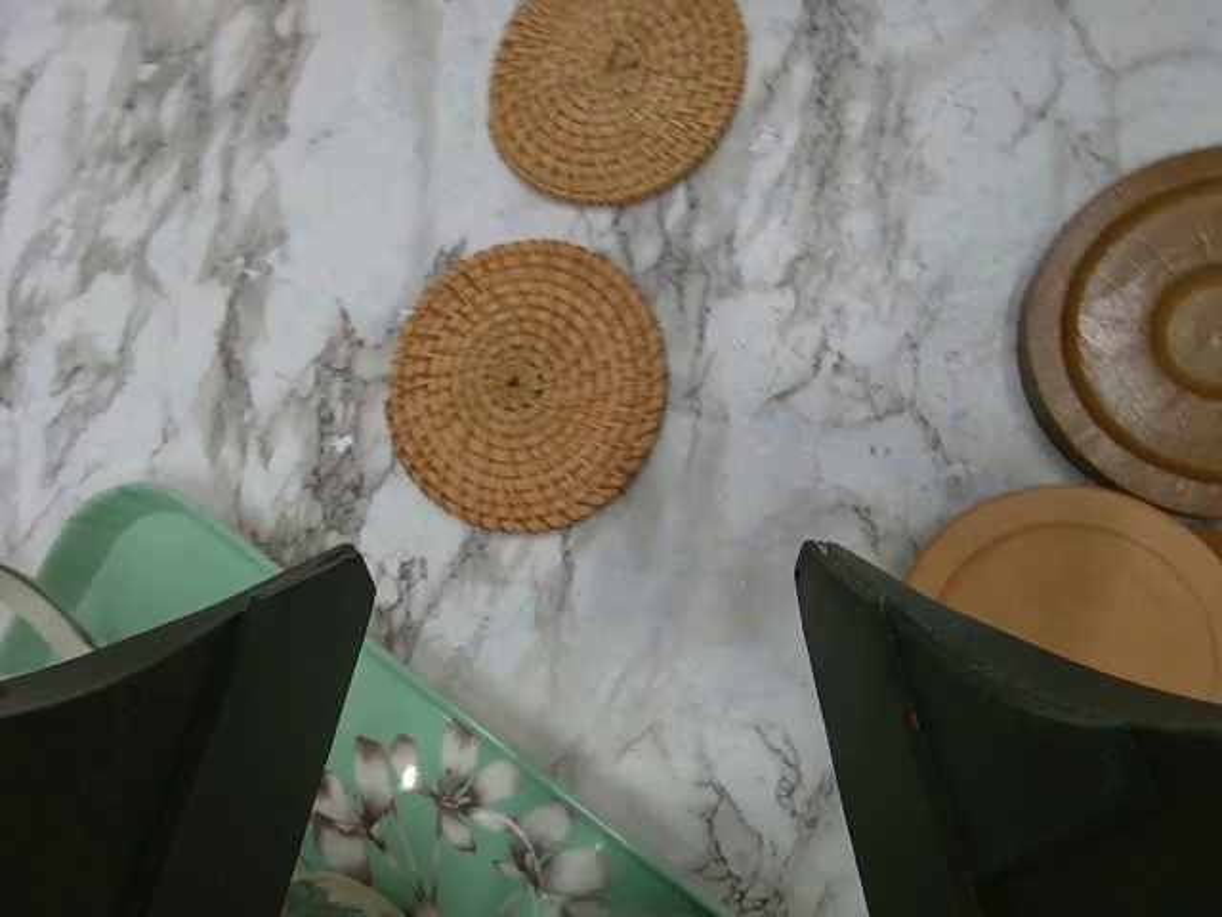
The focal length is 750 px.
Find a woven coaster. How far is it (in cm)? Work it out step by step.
Pixel: (613, 94)
Opposite edges: (489, 102), (736, 102)
Apparent span = 736 - 489 = 247 px
True span ≈ 9.4 cm
Distance from the camera = focal length * true span / apparent span = 750 * 9.4 / 247 = 28.5 cm
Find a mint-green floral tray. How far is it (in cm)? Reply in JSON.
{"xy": [430, 812], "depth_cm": 26.5}
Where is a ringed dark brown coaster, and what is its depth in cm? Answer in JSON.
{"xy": [1121, 306], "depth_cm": 22.1}
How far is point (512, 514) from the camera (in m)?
0.266
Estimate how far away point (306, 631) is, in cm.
11.9
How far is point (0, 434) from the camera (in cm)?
33.7
